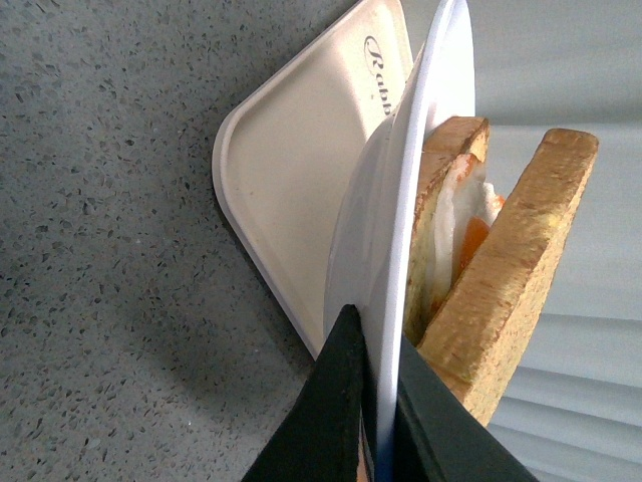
Along the optical axis, the surface at column 188, row 429 is offset behind the surface at column 64, row 229 by 0.049 m.
Along the optical axis, the surface at column 196, row 210 is offset behind the surface at column 106, row 367 by 0.030 m.
Along the optical axis, the surface at column 183, row 121 is offset behind the surface at column 45, row 117 by 0.043 m.
The image puts the surface at column 67, row 314 at a depth of 0.126 m.
